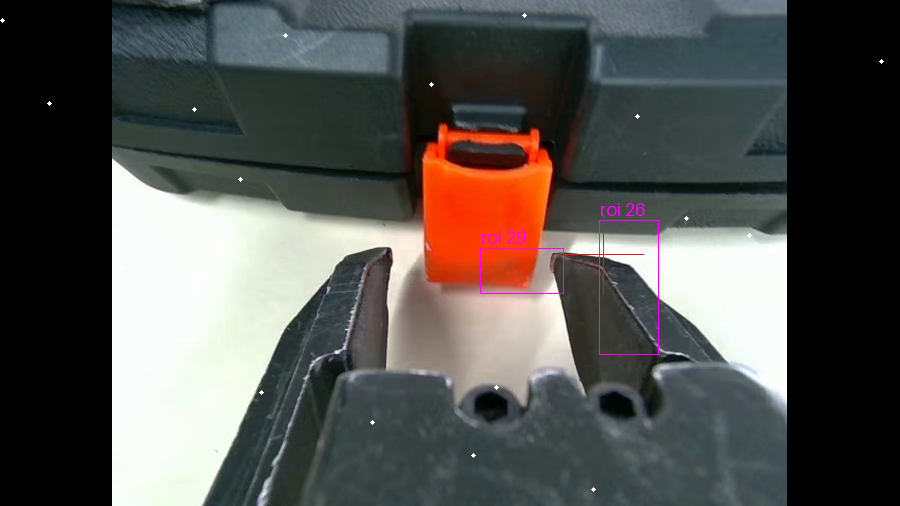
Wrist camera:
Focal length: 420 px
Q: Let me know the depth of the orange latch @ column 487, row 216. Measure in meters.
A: ~0.094 m
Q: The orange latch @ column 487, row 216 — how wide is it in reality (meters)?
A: ~0.028 m
